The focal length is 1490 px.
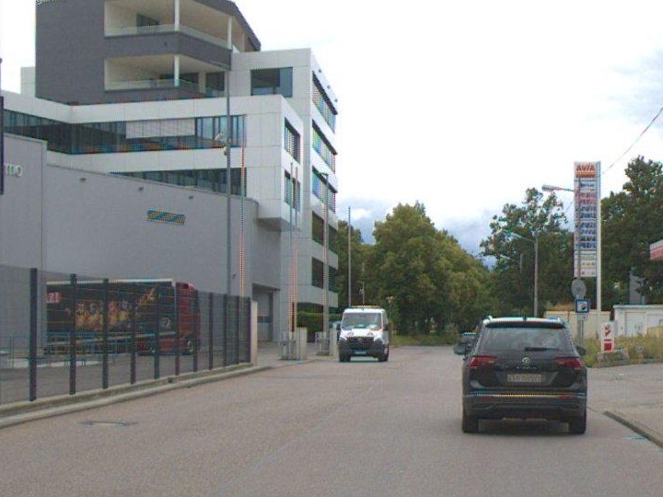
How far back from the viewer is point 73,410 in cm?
2588

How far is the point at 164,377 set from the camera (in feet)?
117

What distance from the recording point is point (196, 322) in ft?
130

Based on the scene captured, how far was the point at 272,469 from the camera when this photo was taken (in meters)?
16.1

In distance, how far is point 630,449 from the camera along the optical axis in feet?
60.8

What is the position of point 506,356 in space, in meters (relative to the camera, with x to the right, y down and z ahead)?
(2.41, 1.42, 20.35)

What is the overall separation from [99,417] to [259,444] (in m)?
6.19

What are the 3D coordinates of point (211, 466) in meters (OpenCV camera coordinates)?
(-1.29, 2.27, 16.37)

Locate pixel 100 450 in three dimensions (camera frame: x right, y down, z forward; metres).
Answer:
(-2.81, 2.37, 18.63)

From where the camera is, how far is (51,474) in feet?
50.8

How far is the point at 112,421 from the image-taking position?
24.4 m

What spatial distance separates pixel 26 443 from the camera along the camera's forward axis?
63.5 feet

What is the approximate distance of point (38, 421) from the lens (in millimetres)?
23377
